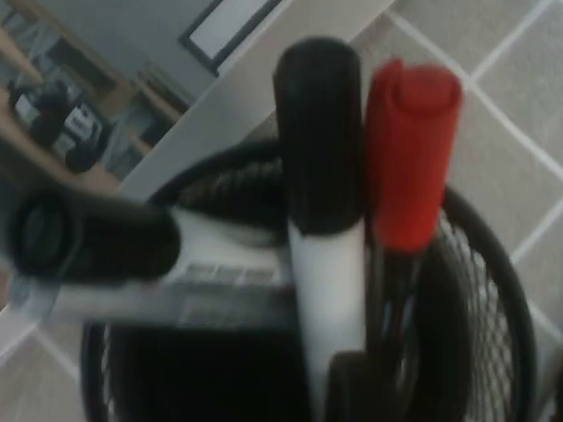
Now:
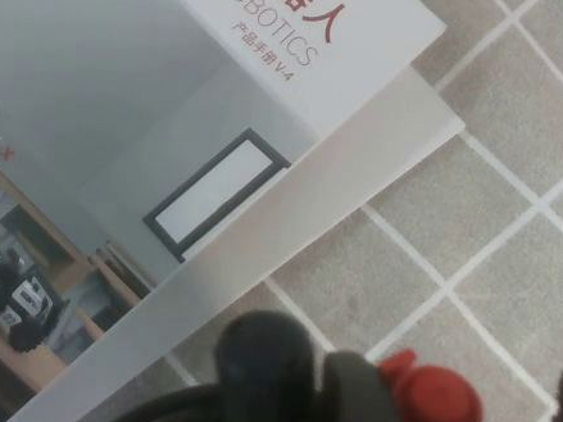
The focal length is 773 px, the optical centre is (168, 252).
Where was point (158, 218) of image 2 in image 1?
[192, 37]
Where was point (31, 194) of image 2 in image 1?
[71, 27]
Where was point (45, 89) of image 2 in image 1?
out of view
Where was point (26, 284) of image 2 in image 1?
[76, 111]
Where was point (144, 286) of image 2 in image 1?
[184, 103]
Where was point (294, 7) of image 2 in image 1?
out of view
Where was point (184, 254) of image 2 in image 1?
[218, 69]
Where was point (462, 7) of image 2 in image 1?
out of view
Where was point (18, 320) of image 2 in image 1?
[72, 144]
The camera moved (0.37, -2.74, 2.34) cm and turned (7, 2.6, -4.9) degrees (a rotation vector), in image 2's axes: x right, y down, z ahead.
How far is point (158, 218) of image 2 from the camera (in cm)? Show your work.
Same point in image 1: (192, 37)
Lens distortion: small
With the camera's turn undone = (192, 37) rotated by (-7, -2.6, 4.9) degrees = (171, 137)
Parallax in y = 137 - 218 = -81 px
Pixels from centre = 137 - 252 = -115 px
Depth = (focal length * move down - pixels from centre * move ahead) / parallax = (773 * (-2.74) - (-115) * 2.34) / (-81) = (-2118.02 - (-269.1)) / (-81) = -1848.92 / (-81) = 22.8 cm
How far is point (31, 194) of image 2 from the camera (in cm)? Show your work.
Same point in image 1: (71, 27)
Lens distortion: small
With the camera's turn undone = (71, 27) rotated by (-7, -2.6, 4.9) degrees = (54, 117)
Parallax in y = 117 - 194 = -77 px
Pixels from centre = 117 - 252 = -135 px
Depth = (focal length * move down - pixels from centre * move ahead) / parallax = (773 * (-2.74) - (-135) * 2.34) / (-77) = (-2118.02 - (-315.9)) / (-77) = -1802.12 / (-77) = 23.4 cm
